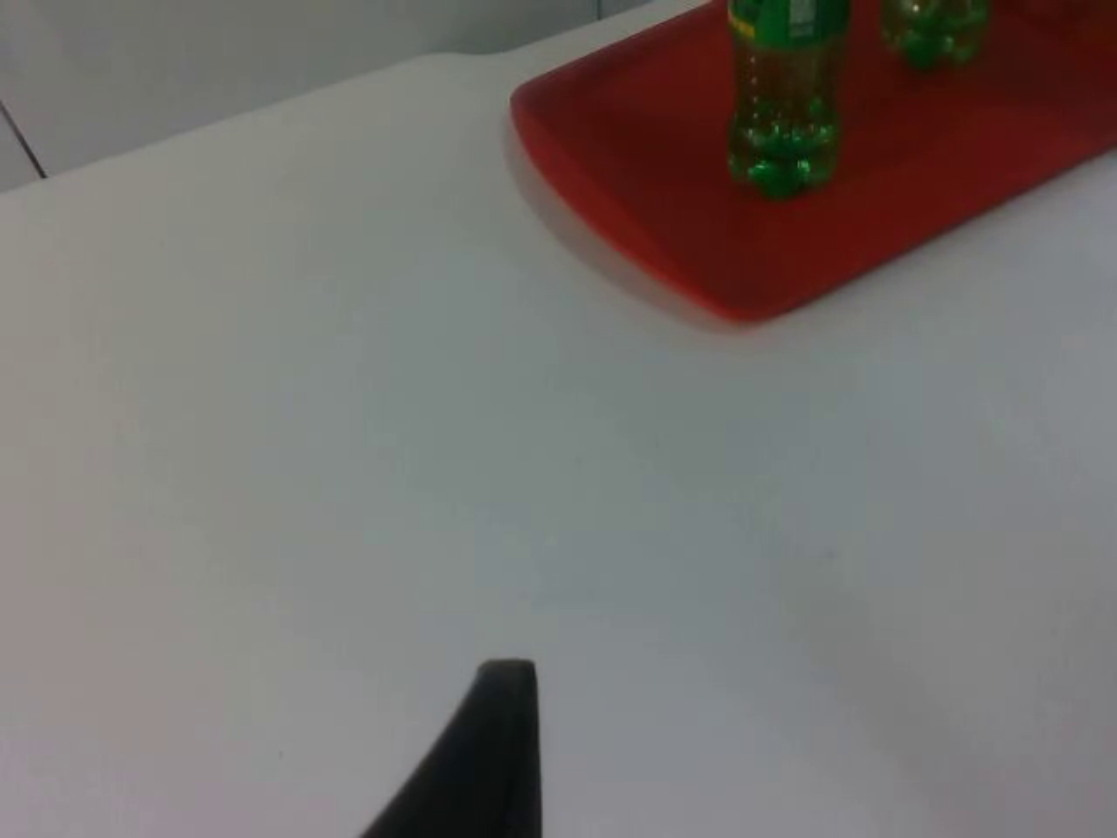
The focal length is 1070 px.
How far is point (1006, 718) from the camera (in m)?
0.404
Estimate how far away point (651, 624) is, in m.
0.445
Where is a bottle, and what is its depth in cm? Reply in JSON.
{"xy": [786, 131], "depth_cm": 57.5}
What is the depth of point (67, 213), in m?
0.674
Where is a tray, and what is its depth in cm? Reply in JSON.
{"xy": [622, 130], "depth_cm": 65.8}
